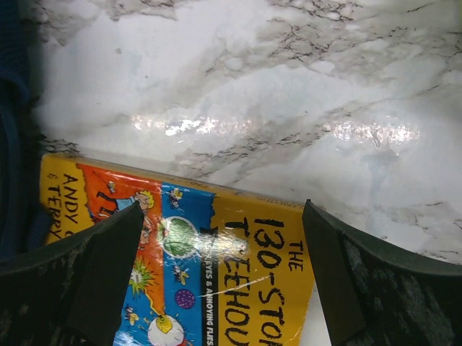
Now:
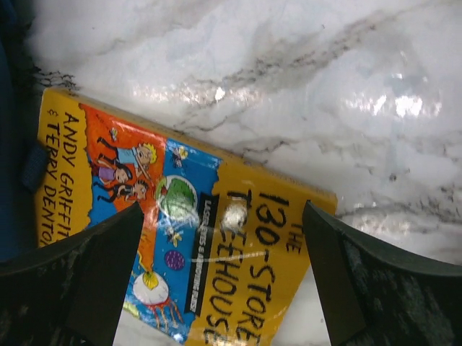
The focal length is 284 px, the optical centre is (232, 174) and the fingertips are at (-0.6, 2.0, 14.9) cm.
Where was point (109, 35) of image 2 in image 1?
[112, 110]
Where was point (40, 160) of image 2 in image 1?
[45, 225]
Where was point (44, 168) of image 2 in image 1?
[48, 229]
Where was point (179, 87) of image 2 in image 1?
[177, 157]
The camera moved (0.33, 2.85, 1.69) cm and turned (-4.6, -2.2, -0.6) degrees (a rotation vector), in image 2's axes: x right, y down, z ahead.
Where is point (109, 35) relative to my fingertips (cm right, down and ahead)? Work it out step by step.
Same point in image 1: (112, 110)
Lens distortion: small
Without the rotation = (112, 110) rotated by (4.6, 2.2, 0.6) degrees = (123, 86)
Parallax in y = 86 - 35 = 51 px
Pixels from centre = 86 - 174 = -88 px
Depth = (focal length × move down - pixels from centre × move ahead) / parallax = (284 × 2.85 - (-88) × 1.69) / 51 = (809.4 - (-148.72)) / 51 = 958.12 / 51 = 18.8 cm
Right of the camera ≈ -8.3 cm
Down from the camera ≈ -9.3 cm
From the fingertips = (right, down, depth) - fingertips = (-8.3, -9.3, 18.8) - (-0.6, 2.0, 14.9) = (-7.7, -11.3, 3.9) cm
Between the fingers? no
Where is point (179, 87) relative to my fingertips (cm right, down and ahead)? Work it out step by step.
Same point in image 1: (177, 157)
Lens distortion: small
Without the rotation = (177, 157) rotated by (4.6, 2.2, 0.6) degrees = (188, 134)
Parallax in y = 134 - 87 = 47 px
Pixels from centre = 134 - 174 = -40 px
Depth = (focal length × move down - pixels from centre × move ahead) / parallax = (284 × 2.85 - (-40) × 1.69) / 47 = (809.4 - (-67.6)) / 47 = 877 / 47 = 18.7 cm
Right of the camera = (x - centre x) × depth / focal length = (179 - 232) × 18.7 / 284 = -3.5 cm
Down from the camera = (y - centre y) × depth / focal length = (87 - 174) × 18.7 / 284 = -5.7 cm
From the fingertips = (right, down, depth) - fingertips = (-3.5, -5.7, 18.7) - (-0.6, 2.0, 14.9) = (-2.9, -7.7, 3.8) cm
Between the fingers? no
